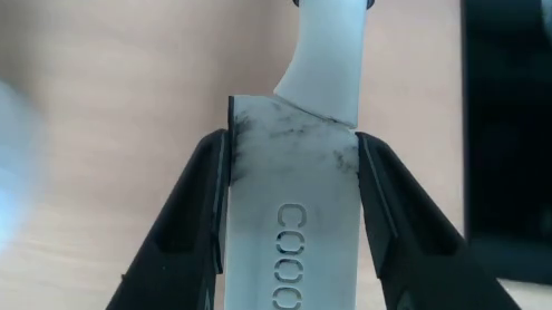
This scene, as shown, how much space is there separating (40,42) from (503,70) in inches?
16.73

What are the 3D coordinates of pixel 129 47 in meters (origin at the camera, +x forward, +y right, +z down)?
(0.336, -0.137, -0.101)

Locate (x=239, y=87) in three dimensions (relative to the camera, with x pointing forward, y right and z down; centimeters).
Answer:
(32.6, -3.3, -6.0)

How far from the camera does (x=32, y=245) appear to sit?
268mm

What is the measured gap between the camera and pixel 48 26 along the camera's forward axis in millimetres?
339

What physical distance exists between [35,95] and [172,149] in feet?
0.439

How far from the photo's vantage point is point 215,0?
36.1 cm

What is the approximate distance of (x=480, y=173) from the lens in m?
0.307

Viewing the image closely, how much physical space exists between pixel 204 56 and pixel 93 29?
11.2cm

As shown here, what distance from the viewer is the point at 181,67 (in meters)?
0.332

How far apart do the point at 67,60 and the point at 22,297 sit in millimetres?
202

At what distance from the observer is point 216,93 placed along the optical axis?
325 millimetres

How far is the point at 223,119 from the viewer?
31.5 centimetres

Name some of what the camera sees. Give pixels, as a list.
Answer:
- knife (294, 210)

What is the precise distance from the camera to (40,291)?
259 mm
